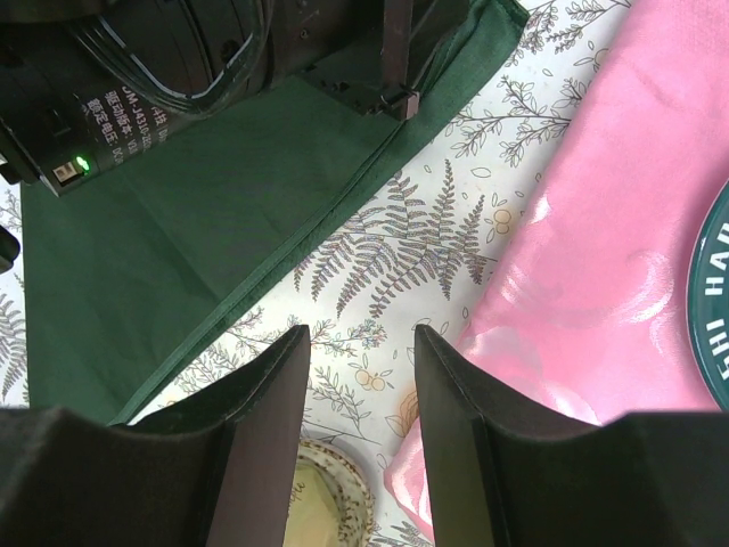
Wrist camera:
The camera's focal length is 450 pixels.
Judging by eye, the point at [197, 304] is 11.7 in from the camera.
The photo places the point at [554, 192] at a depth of 8.3 in.
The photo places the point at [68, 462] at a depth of 1.4 in.
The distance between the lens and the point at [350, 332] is 10.8 in.
